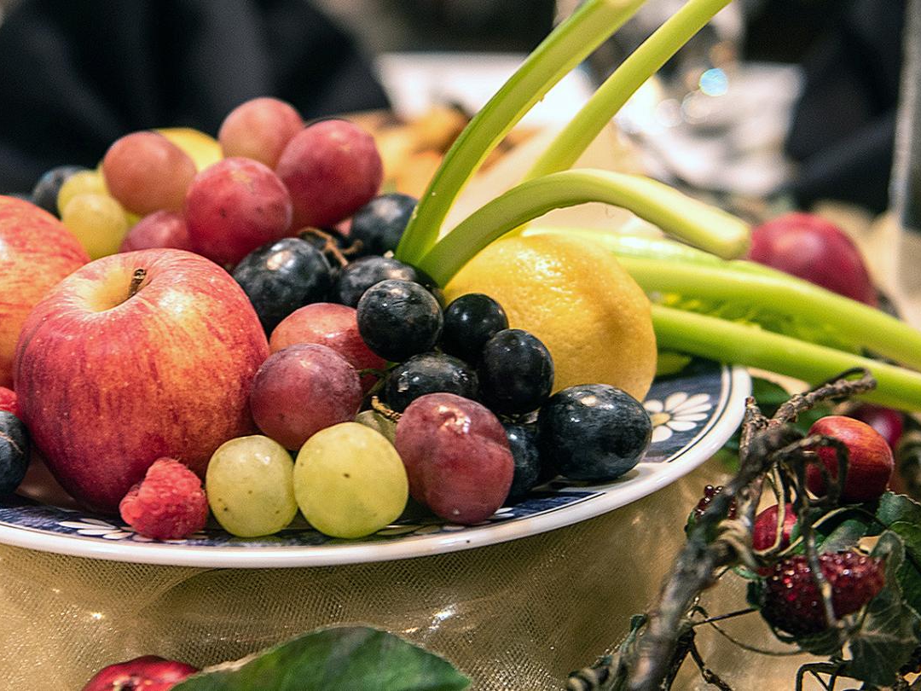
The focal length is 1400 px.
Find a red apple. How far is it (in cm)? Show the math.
Position in the image: (136, 369)
Edge pixels: (46, 459), (234, 279)
Span in pixels = sqrt((234 - 46)**2 + (459 - 279)**2) = 260 px
Real span ~ 7.1 cm
Depth = focal length * real span / span in pixels = 1400 * 7.1 / 260 = 38.2 cm
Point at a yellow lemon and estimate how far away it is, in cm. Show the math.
Position in the image: (569, 306)
Edge pixels: (484, 249), (656, 367)
Span in pixels = sqrt((656 - 484)**2 + (367 - 249)**2) = 209 px
Real span ~ 6.2 cm
Depth = focal length * real span / span in pixels = 1400 * 6.2 / 209 = 41.5 cm
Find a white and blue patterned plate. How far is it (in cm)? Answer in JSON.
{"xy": [110, 538], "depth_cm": 35.2}
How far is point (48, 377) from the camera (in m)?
0.384
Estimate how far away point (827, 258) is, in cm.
56.3
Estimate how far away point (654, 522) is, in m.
0.398
